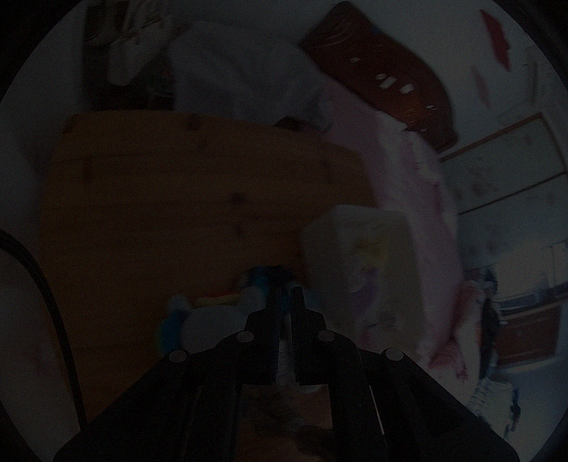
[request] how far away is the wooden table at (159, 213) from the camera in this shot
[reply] approx. 217 mm
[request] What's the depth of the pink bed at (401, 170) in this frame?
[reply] approx. 999 mm
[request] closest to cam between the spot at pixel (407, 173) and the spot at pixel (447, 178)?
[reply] the spot at pixel (407, 173)
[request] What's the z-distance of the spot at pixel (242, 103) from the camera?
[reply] approx. 505 mm
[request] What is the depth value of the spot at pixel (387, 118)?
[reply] approx. 1056 mm
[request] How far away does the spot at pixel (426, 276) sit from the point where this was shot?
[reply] approx. 890 mm
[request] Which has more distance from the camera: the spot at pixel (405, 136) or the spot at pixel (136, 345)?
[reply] the spot at pixel (405, 136)
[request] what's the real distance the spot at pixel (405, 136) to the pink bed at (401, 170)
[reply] approx. 518 mm
